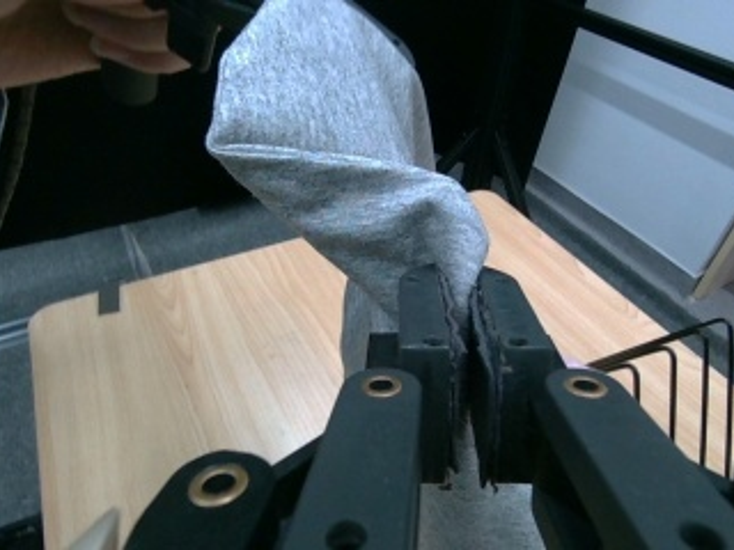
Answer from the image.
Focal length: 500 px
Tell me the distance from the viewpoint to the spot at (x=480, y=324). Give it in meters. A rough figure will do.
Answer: 0.09
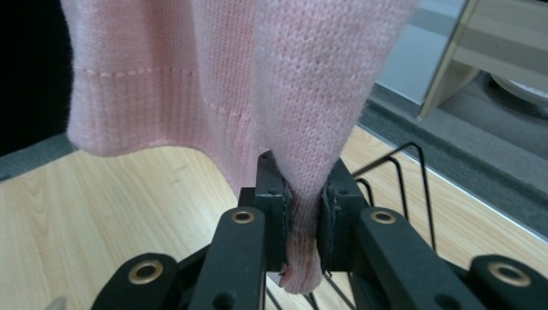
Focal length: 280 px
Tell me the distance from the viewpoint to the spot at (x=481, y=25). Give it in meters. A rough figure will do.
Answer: 1.06
